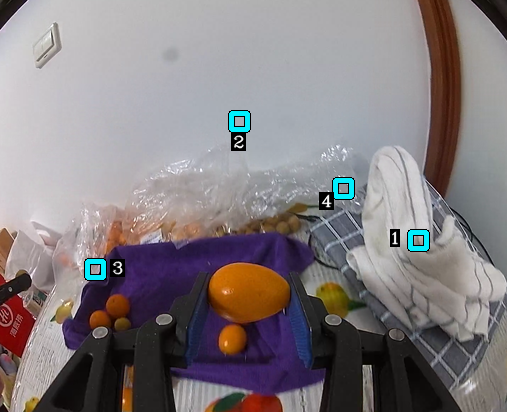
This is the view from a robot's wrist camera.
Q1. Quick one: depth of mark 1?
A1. Approximately 187 millimeters.

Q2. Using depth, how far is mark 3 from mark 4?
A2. 474 millimeters

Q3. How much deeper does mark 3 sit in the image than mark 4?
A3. Mark 3 is farther by 72 millimeters.

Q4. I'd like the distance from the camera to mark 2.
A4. 363 millimeters.

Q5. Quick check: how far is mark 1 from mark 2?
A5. 326 millimeters

